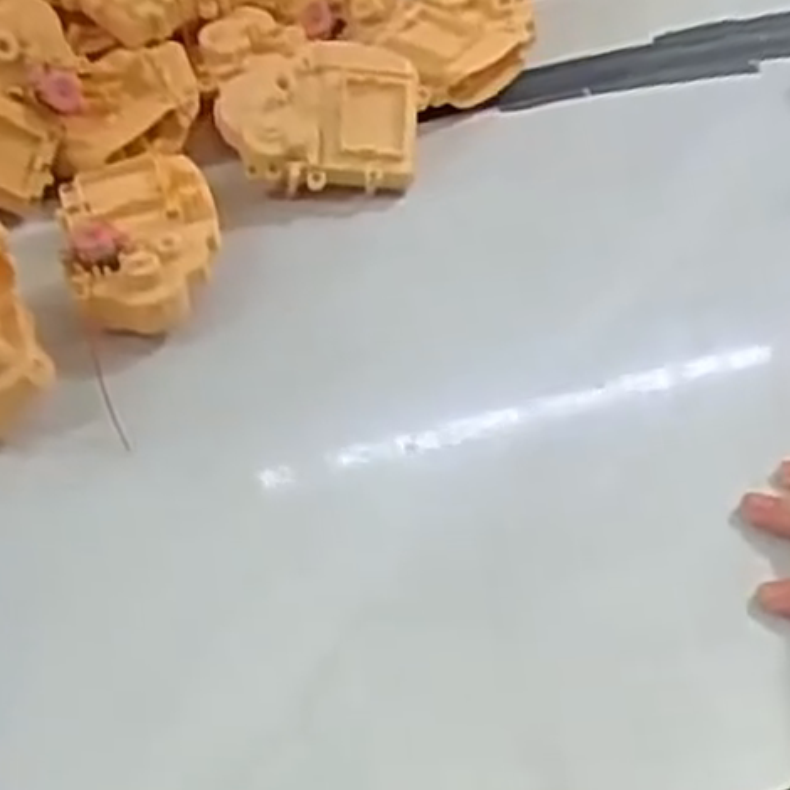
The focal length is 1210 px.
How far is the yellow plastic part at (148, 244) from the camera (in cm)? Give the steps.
Endpoints: (146, 152), (145, 336)
True span ~ 8.6 cm
Span in the image = sqrt((146 - 145)**2 + (336 - 152)**2) = 184 px
Distance from the camera = focal length * true span / span in the image = 1210 * 8.6 / 184 = 56.6 cm
